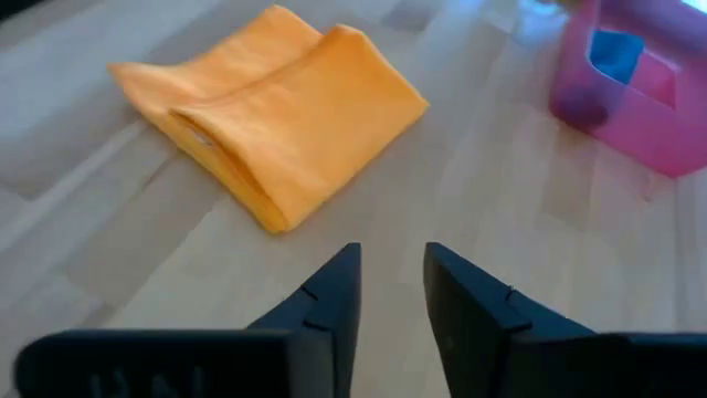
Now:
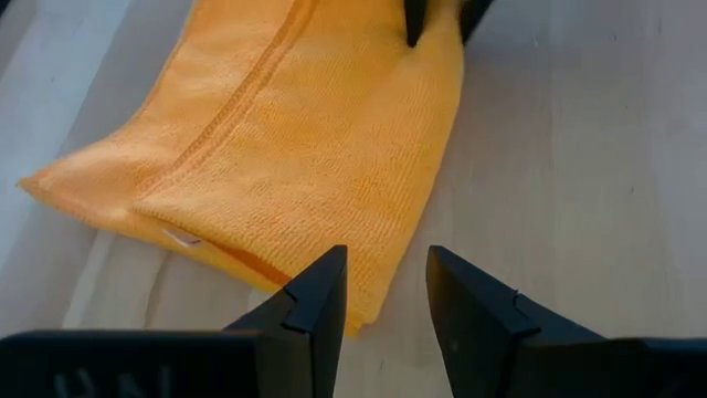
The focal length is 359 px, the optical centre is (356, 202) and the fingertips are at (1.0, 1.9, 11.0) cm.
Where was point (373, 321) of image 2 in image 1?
[291, 230]
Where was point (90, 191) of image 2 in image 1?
[147, 90]
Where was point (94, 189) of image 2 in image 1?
[150, 92]
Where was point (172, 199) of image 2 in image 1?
[203, 114]
